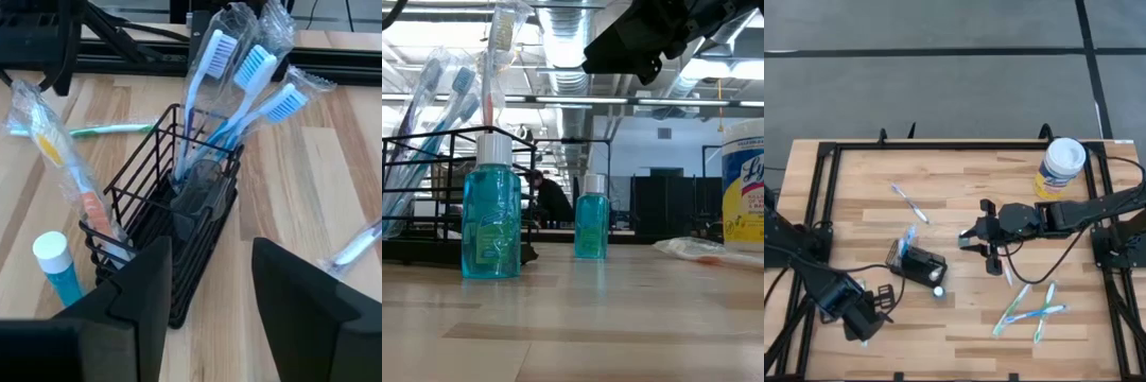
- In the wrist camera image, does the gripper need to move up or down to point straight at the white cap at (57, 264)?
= down
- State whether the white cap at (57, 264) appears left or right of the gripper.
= left
